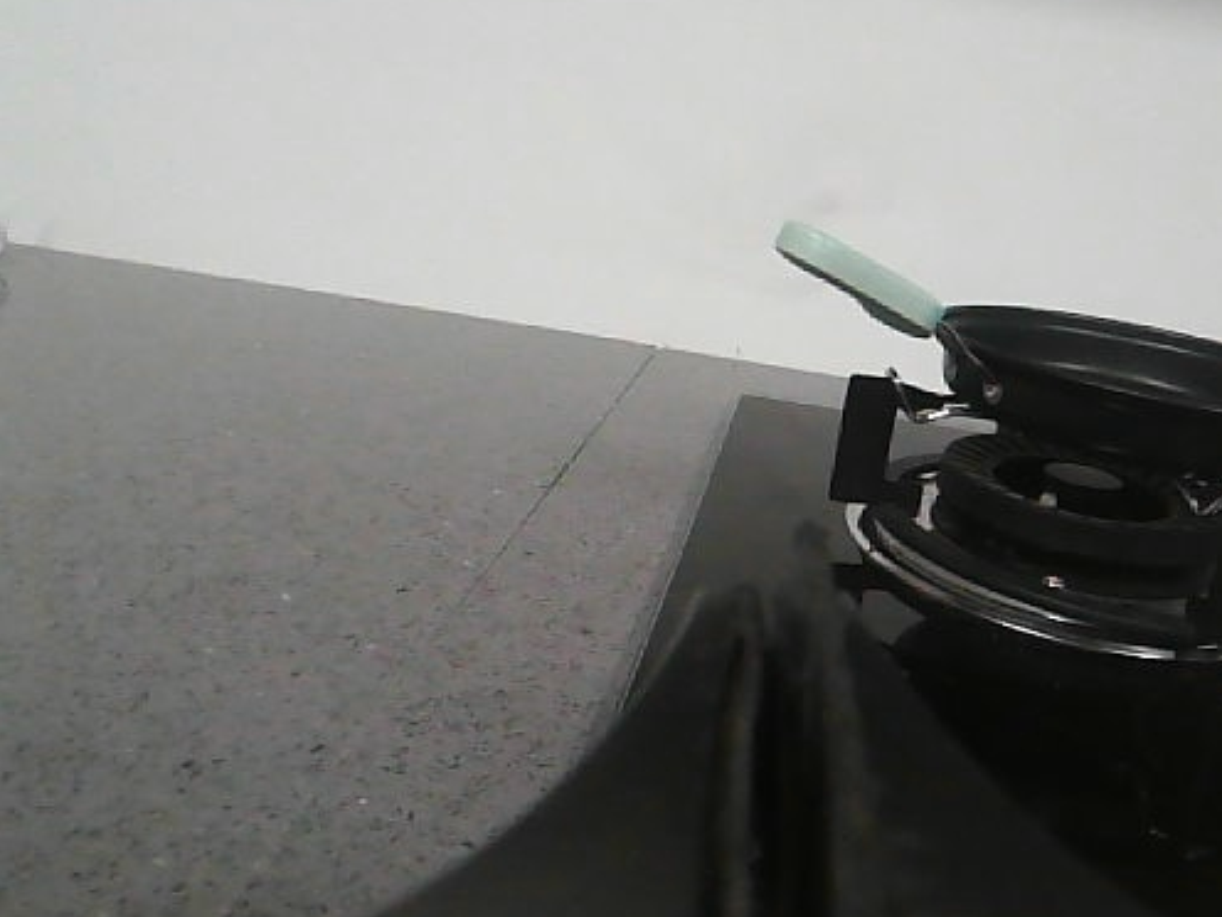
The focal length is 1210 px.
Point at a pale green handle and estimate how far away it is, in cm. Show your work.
Position in the image: (885, 294)
Opposite edges: (779, 231), (935, 324)
Size in the image = sqrt((935 - 779)**2 + (324 - 231)**2) = 182 px
Real size ~ 6.3 cm
Depth = focal length * real size / size in the image = 1210 * 6.3 / 182 = 41.9 cm
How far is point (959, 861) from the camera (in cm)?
7.1
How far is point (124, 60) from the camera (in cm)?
71.7
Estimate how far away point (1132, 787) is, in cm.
32.2
